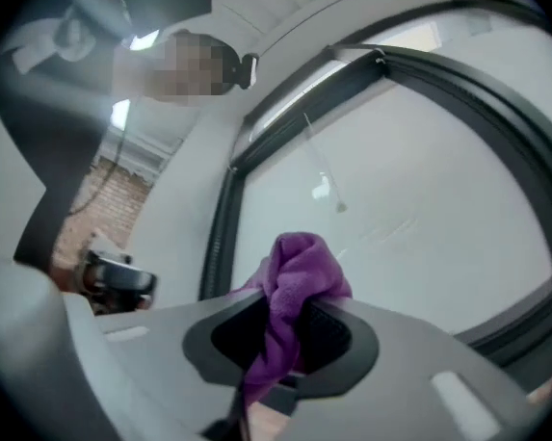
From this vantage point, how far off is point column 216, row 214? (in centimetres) About 61.1 cm.
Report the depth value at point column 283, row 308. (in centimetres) About 8.3 cm.
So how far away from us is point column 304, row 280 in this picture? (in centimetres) About 8.5 cm.
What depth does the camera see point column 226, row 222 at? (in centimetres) About 60.2 cm.
